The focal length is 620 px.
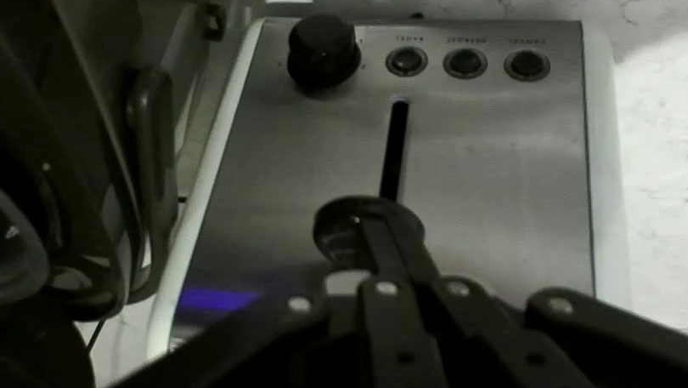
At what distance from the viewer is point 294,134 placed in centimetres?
24.2

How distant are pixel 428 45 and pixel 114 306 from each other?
0.167 meters

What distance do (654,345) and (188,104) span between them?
17.7 cm

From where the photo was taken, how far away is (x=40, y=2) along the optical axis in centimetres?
12.1

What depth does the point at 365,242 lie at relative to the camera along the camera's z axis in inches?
6.09

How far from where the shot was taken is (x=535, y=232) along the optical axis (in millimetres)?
210

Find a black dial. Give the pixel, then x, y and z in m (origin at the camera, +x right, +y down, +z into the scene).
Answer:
(324, 52), at (-0.008, -0.055, 0.243)

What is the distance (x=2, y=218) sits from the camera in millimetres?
238

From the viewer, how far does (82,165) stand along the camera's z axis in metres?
0.155

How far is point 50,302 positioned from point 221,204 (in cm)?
9.9

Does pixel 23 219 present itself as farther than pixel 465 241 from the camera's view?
No

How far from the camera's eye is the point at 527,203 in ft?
0.709

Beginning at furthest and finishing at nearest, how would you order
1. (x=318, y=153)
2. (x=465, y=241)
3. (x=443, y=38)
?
(x=443, y=38)
(x=318, y=153)
(x=465, y=241)

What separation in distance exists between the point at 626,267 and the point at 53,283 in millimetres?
215

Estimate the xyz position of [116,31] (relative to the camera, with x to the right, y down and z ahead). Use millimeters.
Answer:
(-59, -42, 157)

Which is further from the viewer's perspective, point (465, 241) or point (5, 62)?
point (465, 241)

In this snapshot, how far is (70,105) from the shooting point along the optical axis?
0.468 ft

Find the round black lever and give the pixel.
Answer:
[335, 231]

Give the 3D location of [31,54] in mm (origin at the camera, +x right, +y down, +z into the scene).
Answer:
(-66, -29, 125)
